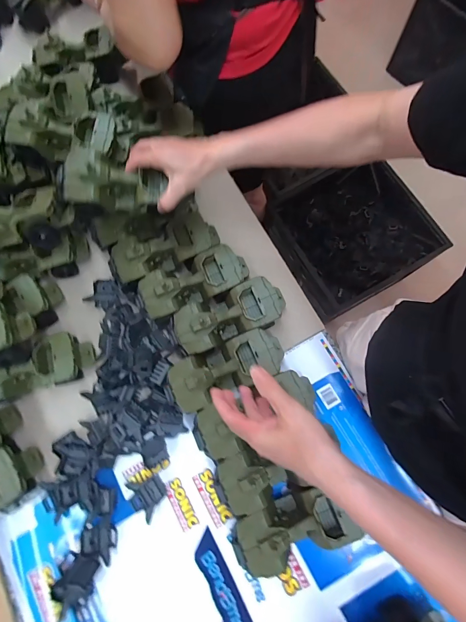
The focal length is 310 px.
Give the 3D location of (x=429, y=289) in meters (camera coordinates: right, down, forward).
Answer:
(0.689, -0.074, 1.076)

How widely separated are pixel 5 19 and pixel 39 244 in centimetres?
61.9

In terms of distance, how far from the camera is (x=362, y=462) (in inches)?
19.33

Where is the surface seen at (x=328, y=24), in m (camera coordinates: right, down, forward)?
(0.459, -1.381, 1.481)

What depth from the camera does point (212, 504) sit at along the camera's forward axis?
0.493m

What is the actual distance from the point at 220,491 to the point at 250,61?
673 millimetres

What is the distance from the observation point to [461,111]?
0.751ft

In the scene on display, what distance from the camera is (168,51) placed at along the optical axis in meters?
0.432

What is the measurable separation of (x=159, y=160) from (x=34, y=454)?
50.4 centimetres

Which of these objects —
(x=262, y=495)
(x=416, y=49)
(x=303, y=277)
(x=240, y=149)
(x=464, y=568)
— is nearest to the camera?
(x=464, y=568)

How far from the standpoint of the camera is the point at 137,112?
60.9 centimetres

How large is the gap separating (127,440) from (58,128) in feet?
1.702

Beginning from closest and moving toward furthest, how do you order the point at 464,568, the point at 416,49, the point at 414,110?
the point at 464,568 → the point at 414,110 → the point at 416,49

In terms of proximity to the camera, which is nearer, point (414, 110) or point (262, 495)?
point (414, 110)

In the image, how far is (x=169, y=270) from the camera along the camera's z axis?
22.21 inches

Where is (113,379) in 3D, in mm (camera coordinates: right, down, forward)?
(-203, 117, 520)

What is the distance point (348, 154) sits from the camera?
0.375 m

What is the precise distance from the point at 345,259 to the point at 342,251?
0.033m

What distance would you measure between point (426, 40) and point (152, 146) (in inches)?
52.32

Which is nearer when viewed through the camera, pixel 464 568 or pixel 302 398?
pixel 464 568

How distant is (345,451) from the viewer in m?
0.501

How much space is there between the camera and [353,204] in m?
1.086

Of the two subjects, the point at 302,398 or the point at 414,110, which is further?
the point at 302,398
